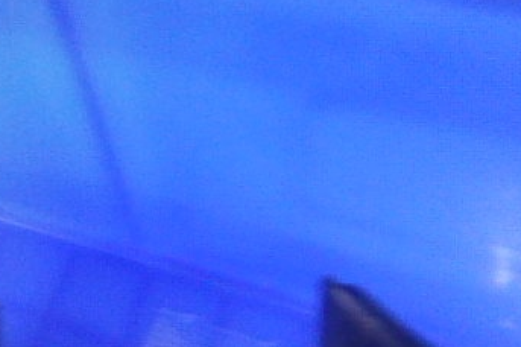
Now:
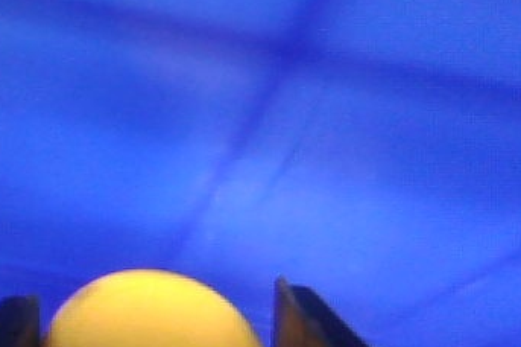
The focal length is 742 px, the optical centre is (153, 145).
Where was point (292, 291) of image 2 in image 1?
on the gripper
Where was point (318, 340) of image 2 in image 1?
on the gripper
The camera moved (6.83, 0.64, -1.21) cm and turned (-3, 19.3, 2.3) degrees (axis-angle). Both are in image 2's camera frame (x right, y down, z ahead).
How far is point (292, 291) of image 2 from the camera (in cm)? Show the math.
Match in image 1: it moves with the camera, so can't triangulate
Estimated depth ≈ 11.2 cm
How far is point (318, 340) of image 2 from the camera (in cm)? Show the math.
Match in image 1: it moves with the camera, so can't triangulate
Estimated depth ≈ 9.4 cm
